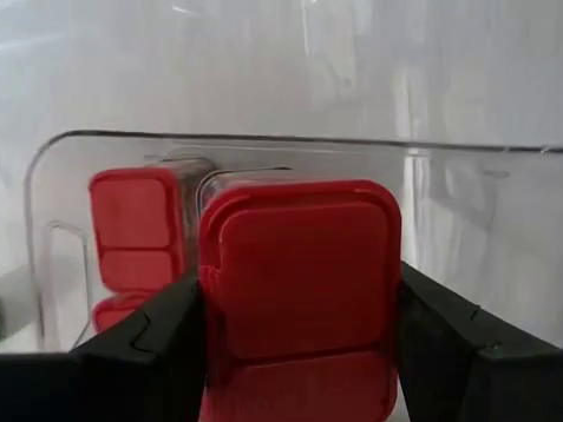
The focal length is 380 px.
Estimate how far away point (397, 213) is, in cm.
8.8
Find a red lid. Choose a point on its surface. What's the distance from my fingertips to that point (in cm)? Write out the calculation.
Where the fingertips would meet: pixel (295, 282), depth ≈ 11.0 cm
Red lid: pixel (300, 239), depth ≈ 8.5 cm
Forward = object depth - fingertip depth = 8.5 - 11.0 = -2.5 cm
Right of the fingertips ≈ -0.1 cm
Down from the fingertips ≈ -1.4 cm
Total distance = sqrt(forward^2 + right^2 + down^2) = sqrt((-2.5)^2 + (-0.1)^2 + (-1.4)^2) = 2.9 cm
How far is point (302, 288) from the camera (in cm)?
8.6
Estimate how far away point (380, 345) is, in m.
0.09
